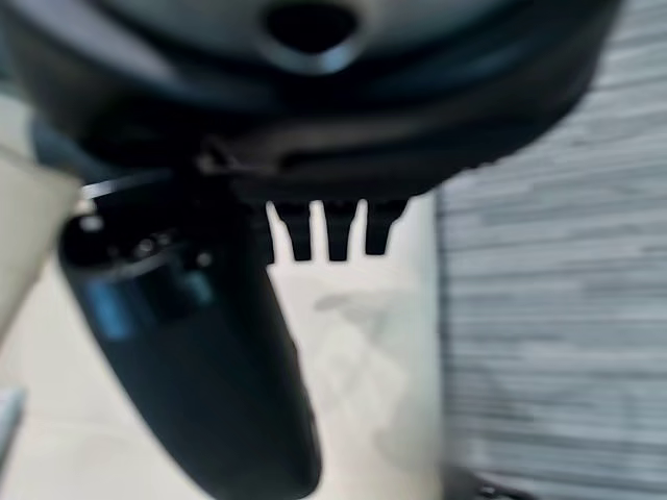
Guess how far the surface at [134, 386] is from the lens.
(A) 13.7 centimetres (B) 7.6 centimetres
B
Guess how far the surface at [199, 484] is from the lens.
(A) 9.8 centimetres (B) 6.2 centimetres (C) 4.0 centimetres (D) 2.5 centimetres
A
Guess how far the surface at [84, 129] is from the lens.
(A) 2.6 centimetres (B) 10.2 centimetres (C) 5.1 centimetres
C
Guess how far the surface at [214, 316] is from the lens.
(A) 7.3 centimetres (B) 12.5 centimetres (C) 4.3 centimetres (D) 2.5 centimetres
A
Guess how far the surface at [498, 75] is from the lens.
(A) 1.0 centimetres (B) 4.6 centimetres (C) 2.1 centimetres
B
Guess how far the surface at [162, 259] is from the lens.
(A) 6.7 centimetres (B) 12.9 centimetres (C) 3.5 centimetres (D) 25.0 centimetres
A
